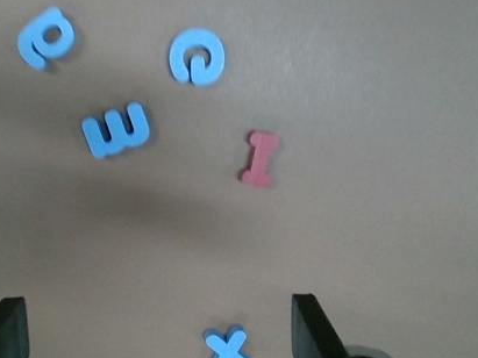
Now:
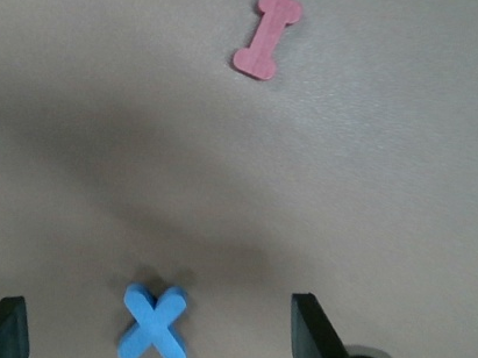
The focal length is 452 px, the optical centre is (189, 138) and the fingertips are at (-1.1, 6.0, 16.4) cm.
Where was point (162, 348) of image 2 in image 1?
out of view
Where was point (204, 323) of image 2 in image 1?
[261, 344]
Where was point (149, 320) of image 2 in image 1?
[224, 350]
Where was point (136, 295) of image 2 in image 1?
[212, 337]
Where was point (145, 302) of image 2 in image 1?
[220, 340]
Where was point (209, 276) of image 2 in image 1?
[258, 313]
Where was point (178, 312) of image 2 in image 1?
[242, 341]
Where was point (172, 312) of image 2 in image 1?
[239, 341]
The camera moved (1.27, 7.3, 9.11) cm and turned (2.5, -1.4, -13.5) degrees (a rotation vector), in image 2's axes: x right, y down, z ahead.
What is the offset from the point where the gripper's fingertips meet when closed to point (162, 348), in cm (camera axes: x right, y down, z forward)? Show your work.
In image 1: out of view, so can't triangulate
Estimated depth ≈ 18.4 cm
Right of the camera = (x - centre x) × depth / focal length = (162 - 189) × 18.4 / 452 = -1.1 cm
Down from the camera = (y - centre y) × depth / focal length = (348 - 138) × 18.4 / 452 = 8.5 cm
Offset = (right, down, depth) - fingertips = (-1.1, 8.5, 18.4) - (-1.1, 6.0, 16.4) = (0.0, 2.5, 2.0) cm
Is that point where the fingertips would close? no
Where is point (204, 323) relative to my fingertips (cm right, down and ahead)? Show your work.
In image 1: (261, 344)
Lens distortion: small
Without the rotation = (261, 344) rotated by (-2.5, 1.4, 13.5) degrees = (220, 382)
Shift in y = 382 - 323 = 59 px
Pixels from centre = 382 - 138 = 244 px
Depth = (focal length × move down - pixels from centre × move ahead) / shift = (452 × 7.3 - 244 × 9.11) / 59 = (3299.6 - 2222.84) / 59 = 1076.76 / 59 = 18.3 cm
Right of the camera = (x - centre x) × depth / focal length = (204 - 189) × 18.3 / 452 = 0.6 cm
Down from the camera = (y - centre y) × depth / focal length = (323 - 138) × 18.3 / 452 = 7.5 cm
Offset = (right, down, depth) - fingertips = (0.6, 7.5, 18.3) - (-1.1, 6.0, 16.4) = (1.7, 1.5, 1.9) cm
Is that point where the fingertips would close? no
